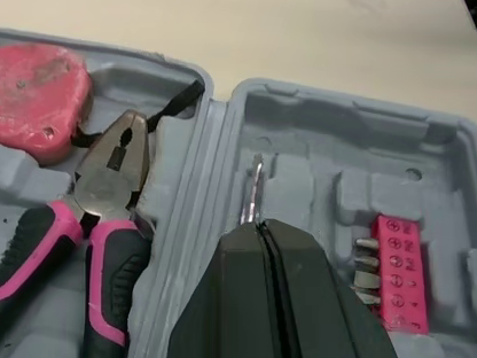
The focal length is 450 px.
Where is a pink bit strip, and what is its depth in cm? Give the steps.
Pixel: (64, 226)
Endpoints: (7, 296), (73, 212)
Size in pixels = sqrt((73 - 7)**2 + (296 - 212)**2) = 107 px
Real size ~ 3.6 cm
Distance from the camera = focal length * real size / size in pixels = 450 * 3.6 / 107 = 15.1 cm
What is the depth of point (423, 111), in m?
0.213
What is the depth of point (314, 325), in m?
0.064
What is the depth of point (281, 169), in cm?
19.5
